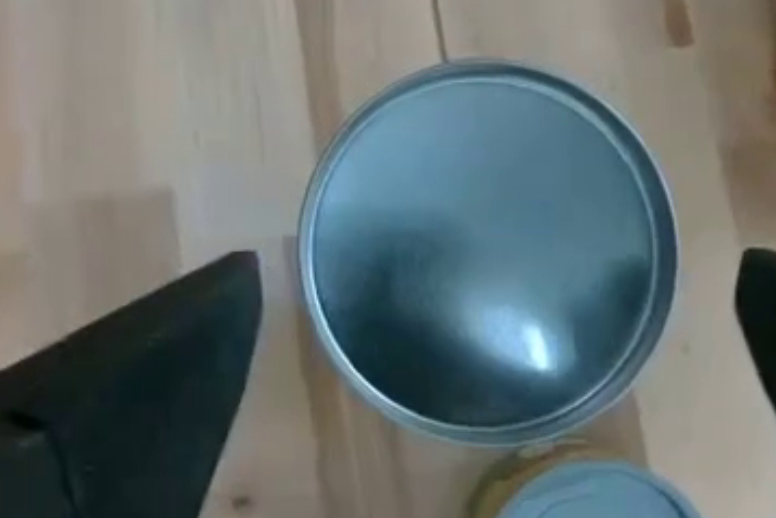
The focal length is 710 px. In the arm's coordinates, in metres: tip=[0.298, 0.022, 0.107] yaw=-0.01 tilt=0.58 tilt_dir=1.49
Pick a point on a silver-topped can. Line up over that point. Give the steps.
Silver-topped can: pixel (486, 243)
Going straight down, the gripper lands at: (498, 299)
Error right in the image ≈ -0.002 m
Error up in the image ≈ 0.010 m
Image right, in the arm's axes = (cos(yaw), sin(yaw)) = (cos(-0.01), sin(-0.01)) = (1.000, -0.010)
Image up, in the arm's axes = (-sin(yaw), cos(yaw)) = (0.010, 1.000)
Move = error right × image right + error up × image up = -0.002 × (1.000, -0.010) + 0.010 × (0.010, 1.000) = (-0.002, 0.010) m
Target = tip + move = (0.298, 0.022) + (-0.002, 0.010) = (0.296, 0.032) m
Distance to move = √((-0.002)² + 0.010²) = 0.010 m
Lined up before moving (within 0.02 m)? 0.010 < 0.02, so yes
